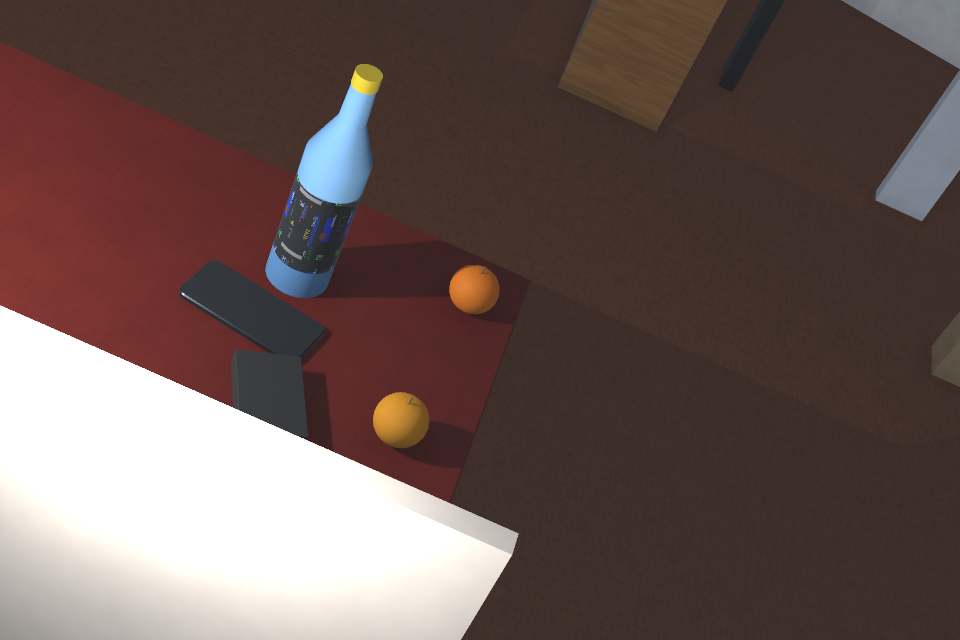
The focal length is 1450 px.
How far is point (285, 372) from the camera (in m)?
1.562
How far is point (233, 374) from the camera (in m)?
1.554
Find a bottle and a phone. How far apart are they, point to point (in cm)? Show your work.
Bottle: at (325, 194), depth ≈ 157.8 cm
Phone: at (251, 310), depth ≈ 163.2 cm
Difference in the image plane ≈ 15.4 cm
Depth difference = 163.2 − 157.8 = 5.4 cm
Distance = √(difference in the image plane² + depth difference²) = √(15.4² + 5.4²) = 16.3 cm
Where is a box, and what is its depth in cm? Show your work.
Position in the image: (270, 389)
Edge pixels: (232, 396), (304, 393)
Apparent span = √((304 − 232)² + (396 − 393)²) = 72 px
Physical span ≈ 7.8 cm
Distance = focal length × physical span / apparent span = 1450 × 7.8 / 72 = 157.1 cm
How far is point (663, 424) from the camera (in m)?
2.858
